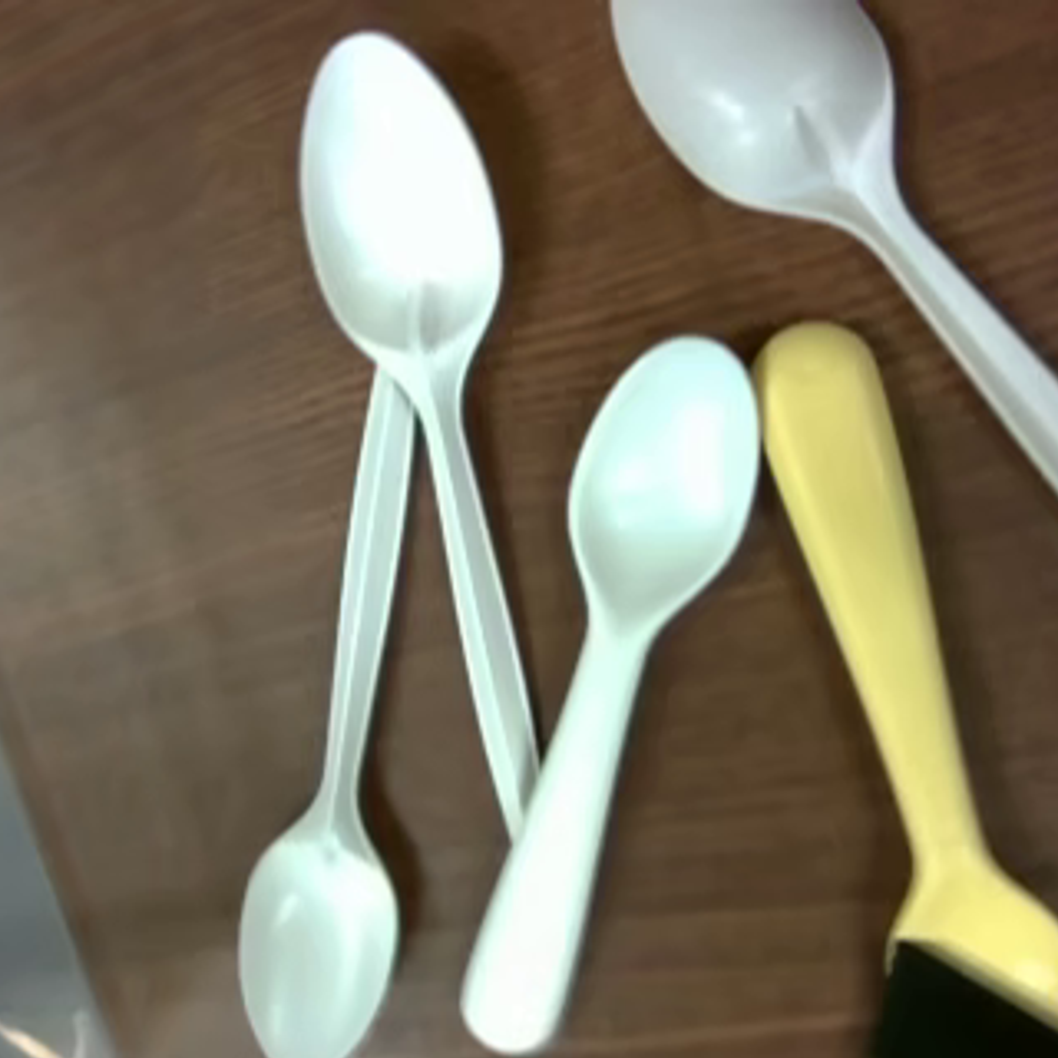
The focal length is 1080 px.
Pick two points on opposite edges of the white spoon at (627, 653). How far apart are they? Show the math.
Physical span ≈ 15.4 cm
Endpoints: (543, 1043), (695, 339)
Apparent span = √((695 - 543)² + (1043 - 339)²) = 720 px
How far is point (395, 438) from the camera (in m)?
0.224
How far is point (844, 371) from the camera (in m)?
0.187
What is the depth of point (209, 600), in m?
0.244
